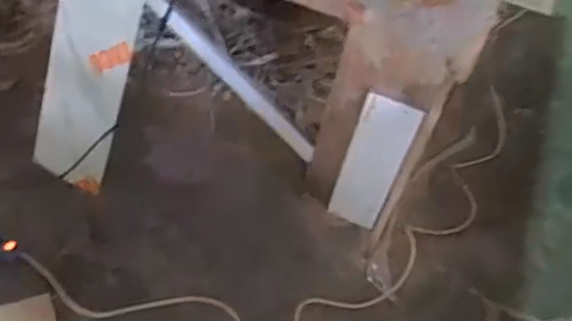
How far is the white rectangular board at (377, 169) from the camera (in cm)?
154.8
